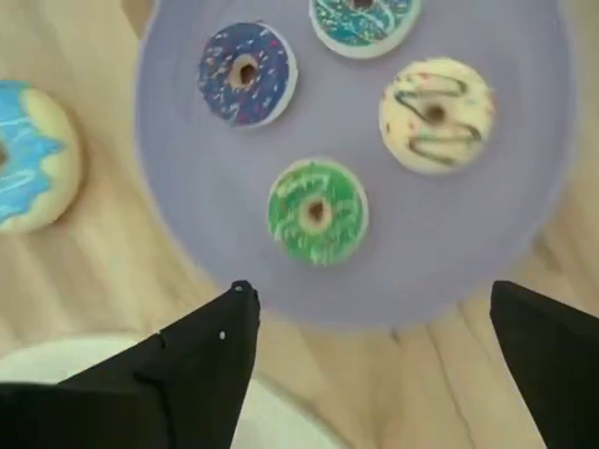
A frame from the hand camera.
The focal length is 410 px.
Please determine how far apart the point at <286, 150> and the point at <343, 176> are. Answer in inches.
1.5

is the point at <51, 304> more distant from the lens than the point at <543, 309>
Yes.

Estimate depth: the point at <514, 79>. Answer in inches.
6.6

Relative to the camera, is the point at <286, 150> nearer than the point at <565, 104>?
No.

